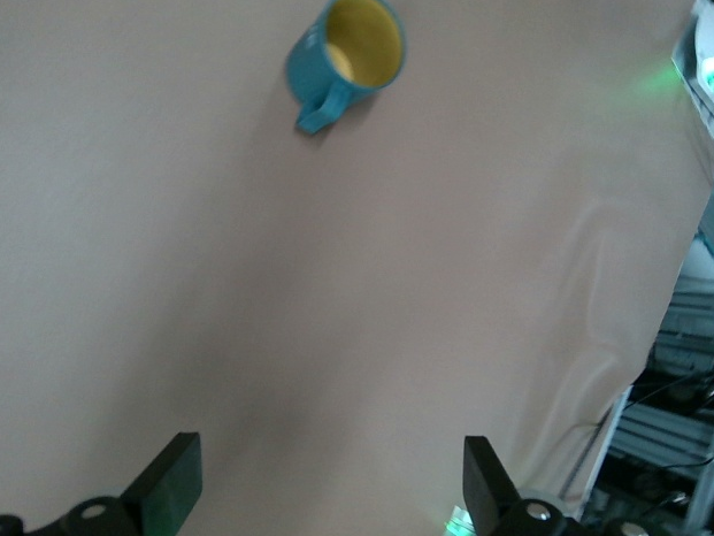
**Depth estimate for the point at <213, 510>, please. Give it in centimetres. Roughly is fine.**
Roughly 42 cm from the viewpoint.

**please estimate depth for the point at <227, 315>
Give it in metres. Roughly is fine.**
I'd estimate 0.42 m.

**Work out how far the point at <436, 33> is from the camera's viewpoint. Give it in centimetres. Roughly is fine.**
Roughly 53 cm from the viewpoint.

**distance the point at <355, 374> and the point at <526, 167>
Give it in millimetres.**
About 364 mm apart.

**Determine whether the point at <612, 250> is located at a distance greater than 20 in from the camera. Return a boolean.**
True

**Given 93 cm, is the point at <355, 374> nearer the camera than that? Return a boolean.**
True

